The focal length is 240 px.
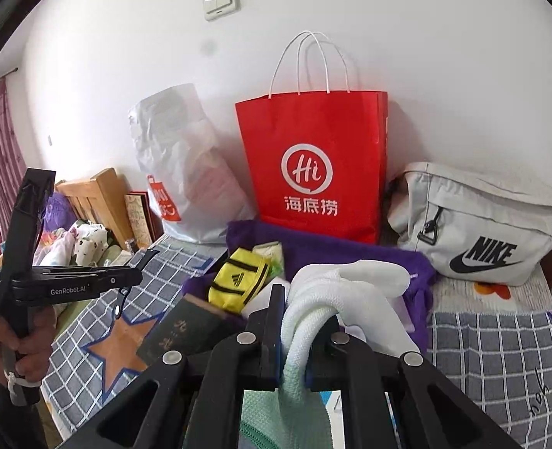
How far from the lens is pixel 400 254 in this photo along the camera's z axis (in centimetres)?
34.6

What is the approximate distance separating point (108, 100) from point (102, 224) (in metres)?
0.72

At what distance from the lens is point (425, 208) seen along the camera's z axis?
317 mm

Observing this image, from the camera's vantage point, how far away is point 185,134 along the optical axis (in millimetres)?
359

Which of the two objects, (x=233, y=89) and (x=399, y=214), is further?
(x=233, y=89)

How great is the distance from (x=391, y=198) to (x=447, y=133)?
16.9cm

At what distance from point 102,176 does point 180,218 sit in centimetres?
60.8

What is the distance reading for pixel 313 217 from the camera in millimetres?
409

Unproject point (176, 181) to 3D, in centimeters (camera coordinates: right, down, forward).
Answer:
(-17.6, -7.6, 38.8)

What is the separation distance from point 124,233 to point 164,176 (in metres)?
0.67

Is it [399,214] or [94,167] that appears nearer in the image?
[399,214]

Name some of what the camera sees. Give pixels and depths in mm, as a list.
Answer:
- white knitted glove (327, 296): 83 mm
- red bag (315, 161): 349 mm

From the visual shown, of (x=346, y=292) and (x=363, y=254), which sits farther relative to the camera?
(x=363, y=254)

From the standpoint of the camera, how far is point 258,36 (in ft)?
1.20

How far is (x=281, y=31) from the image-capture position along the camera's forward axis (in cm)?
34.5

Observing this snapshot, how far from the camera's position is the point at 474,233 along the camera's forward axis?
10.33 inches

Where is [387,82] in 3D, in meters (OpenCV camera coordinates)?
(0.189, -0.250, 0.328)

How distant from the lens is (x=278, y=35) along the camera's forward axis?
35.1cm
